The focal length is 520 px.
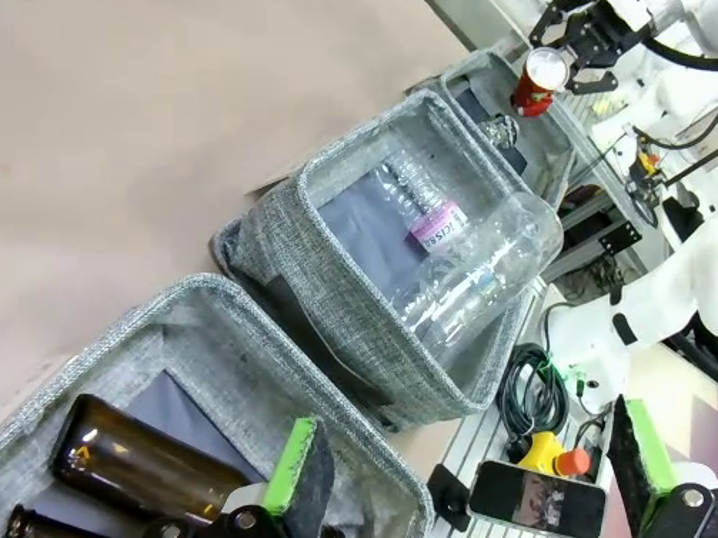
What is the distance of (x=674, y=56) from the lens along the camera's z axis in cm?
51.0

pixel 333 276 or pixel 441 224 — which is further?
pixel 441 224

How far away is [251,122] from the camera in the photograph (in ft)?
1.593

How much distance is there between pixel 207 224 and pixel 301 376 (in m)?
0.163

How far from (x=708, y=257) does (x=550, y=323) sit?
0.319m

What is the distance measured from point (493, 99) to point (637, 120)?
125.3 cm

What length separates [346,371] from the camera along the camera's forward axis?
369 mm

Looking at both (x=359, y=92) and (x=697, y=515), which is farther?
(x=359, y=92)

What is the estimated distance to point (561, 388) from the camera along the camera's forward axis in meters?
0.803

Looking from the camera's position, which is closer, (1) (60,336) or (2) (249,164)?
(1) (60,336)

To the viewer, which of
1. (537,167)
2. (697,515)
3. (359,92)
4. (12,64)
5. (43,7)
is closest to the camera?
(697,515)

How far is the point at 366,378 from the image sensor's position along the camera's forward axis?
1.203 ft

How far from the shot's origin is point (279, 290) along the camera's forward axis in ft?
1.187

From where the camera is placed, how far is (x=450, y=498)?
599 mm

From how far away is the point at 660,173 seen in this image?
1.998 meters

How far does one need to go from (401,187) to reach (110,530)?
0.441 metres

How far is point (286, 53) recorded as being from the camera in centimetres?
56.8

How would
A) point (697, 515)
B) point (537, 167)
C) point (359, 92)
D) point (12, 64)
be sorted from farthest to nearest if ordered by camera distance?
point (537, 167)
point (359, 92)
point (12, 64)
point (697, 515)

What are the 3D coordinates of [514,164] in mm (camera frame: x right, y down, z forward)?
(244, -165, 780)

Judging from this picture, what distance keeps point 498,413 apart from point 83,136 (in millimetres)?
650

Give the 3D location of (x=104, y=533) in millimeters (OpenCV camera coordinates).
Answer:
(-153, 156, 256)

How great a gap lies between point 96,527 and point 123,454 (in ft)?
0.204

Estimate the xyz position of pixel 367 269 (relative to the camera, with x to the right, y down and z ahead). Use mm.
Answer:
(8, 0, 483)
